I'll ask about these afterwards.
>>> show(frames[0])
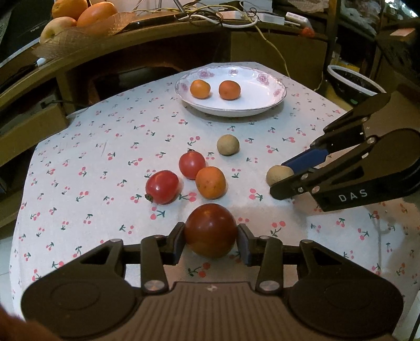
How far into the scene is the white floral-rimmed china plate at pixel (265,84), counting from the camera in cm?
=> approx. 32.0 centimeters
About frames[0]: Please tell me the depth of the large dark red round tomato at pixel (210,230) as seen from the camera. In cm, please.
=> approx. 12.9 centimeters
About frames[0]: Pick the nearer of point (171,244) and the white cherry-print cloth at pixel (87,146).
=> point (171,244)
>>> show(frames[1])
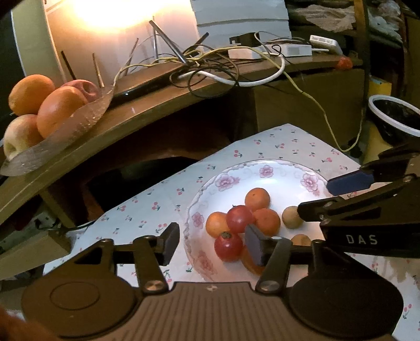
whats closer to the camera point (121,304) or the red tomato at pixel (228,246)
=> point (121,304)
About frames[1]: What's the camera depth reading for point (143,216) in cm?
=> approx. 28.5 centimeters
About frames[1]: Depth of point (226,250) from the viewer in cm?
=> approx. 18.2 centimeters
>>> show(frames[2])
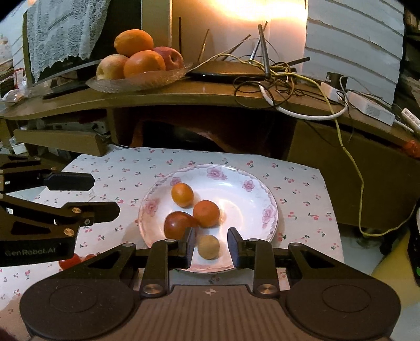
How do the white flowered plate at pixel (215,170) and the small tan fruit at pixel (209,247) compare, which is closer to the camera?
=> the small tan fruit
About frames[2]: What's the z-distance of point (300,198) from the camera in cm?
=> approx. 29.9 centimeters
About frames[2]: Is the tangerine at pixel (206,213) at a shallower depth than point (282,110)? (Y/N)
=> Y
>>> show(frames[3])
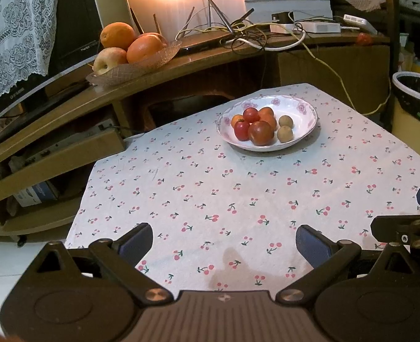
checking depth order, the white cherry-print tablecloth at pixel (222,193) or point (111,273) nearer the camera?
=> point (111,273)
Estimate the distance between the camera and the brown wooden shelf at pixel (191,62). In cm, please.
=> approx. 46.6 centimeters
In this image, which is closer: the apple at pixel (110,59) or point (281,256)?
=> point (281,256)
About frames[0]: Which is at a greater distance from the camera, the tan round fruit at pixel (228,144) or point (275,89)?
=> point (275,89)
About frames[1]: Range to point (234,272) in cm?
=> approx. 18.6 centimeters
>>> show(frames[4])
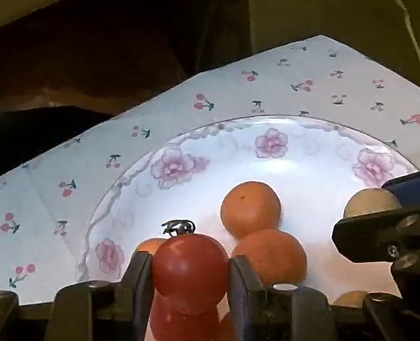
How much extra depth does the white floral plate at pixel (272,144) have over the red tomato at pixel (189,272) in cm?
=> approx. 11.8 centimeters
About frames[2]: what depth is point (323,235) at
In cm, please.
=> approx. 24.3 centimeters
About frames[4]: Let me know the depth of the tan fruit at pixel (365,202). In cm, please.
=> approx. 17.0 centimeters
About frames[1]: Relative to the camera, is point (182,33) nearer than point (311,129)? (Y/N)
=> N
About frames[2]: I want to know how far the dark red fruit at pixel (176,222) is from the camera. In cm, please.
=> approx. 22.2 centimeters
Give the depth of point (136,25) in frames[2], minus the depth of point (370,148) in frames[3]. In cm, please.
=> 9.3 centimeters
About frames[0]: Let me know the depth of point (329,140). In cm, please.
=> approx. 16.2 centimeters
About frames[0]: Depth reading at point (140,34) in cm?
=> approx. 28.3 centimeters
